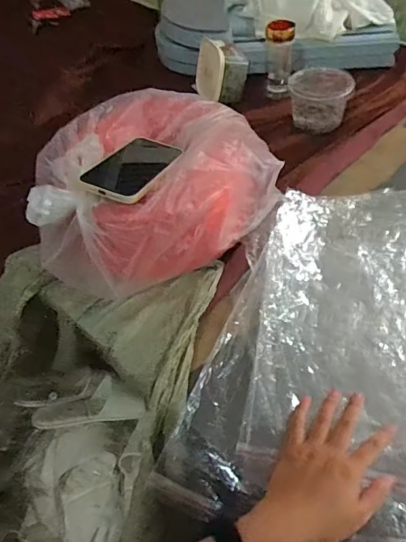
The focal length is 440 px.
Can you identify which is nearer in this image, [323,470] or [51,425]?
[323,470]

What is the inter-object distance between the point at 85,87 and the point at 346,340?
39.81 inches

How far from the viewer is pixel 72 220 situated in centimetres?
53.2

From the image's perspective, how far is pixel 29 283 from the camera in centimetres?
61.7

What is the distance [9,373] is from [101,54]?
2.981 ft

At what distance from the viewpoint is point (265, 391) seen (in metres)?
0.487

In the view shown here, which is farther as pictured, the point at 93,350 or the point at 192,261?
the point at 93,350

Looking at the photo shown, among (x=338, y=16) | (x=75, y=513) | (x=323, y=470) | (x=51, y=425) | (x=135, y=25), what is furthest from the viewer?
(x=135, y=25)

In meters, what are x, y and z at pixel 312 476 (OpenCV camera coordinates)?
(0.104, 0.196, 0.403)

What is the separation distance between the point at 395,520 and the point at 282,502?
111mm

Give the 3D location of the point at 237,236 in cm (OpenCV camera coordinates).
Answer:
(4.9, -4.6, 60.9)

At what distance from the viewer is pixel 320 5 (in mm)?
855

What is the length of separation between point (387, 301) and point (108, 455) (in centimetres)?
52.8

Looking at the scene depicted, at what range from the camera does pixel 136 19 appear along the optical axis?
4.341ft

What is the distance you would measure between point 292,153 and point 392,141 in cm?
18.5

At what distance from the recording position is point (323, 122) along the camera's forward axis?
773 mm

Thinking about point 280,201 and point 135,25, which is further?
point 135,25

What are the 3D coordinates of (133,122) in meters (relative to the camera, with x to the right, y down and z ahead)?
(-0.099, -0.212, 0.641)

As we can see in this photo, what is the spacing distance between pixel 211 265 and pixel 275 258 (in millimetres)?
88

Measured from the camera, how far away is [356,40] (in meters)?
0.901

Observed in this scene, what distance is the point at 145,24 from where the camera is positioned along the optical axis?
4.377 ft

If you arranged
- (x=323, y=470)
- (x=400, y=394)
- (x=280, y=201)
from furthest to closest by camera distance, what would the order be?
1. (x=280, y=201)
2. (x=400, y=394)
3. (x=323, y=470)

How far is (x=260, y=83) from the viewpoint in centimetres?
88.0
